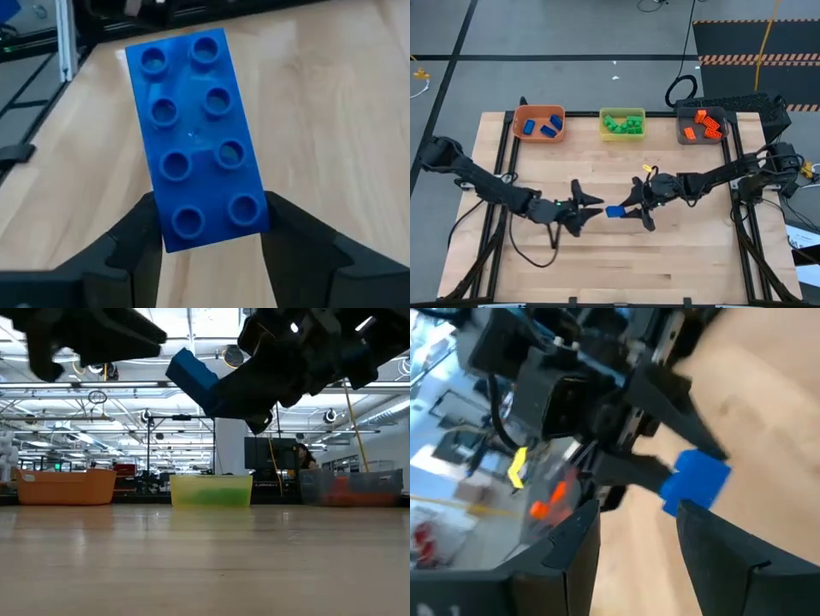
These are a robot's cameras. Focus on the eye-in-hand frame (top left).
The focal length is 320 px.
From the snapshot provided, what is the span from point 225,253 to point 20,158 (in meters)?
0.27

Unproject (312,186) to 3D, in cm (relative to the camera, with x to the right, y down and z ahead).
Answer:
(8.0, 2.5, 24.9)

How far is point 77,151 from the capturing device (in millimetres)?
341

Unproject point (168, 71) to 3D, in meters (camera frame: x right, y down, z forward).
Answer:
(-0.012, -0.026, 0.100)

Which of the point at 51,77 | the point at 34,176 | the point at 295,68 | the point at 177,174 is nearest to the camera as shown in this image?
the point at 177,174

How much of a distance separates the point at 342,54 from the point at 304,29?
7.9cm

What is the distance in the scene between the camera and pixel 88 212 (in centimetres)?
27.6

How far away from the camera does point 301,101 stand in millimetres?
317

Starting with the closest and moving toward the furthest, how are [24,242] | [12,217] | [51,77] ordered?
[24,242], [12,217], [51,77]

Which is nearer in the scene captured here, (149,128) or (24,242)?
(149,128)

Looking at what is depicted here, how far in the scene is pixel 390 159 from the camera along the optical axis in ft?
0.82

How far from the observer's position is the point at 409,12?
383mm

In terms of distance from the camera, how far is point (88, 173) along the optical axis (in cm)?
31.1

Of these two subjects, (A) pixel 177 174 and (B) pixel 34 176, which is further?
(B) pixel 34 176

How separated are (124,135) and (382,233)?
0.25 m

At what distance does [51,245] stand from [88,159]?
0.322 ft

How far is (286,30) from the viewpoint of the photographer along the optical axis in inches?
16.48

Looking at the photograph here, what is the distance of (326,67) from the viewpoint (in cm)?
34.5

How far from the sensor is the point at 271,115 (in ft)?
1.02

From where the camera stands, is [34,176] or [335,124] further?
[34,176]

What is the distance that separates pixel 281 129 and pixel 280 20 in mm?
219

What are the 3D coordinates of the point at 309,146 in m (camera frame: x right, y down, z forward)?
(0.087, -0.006, 0.276)

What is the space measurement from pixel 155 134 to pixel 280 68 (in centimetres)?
29.7
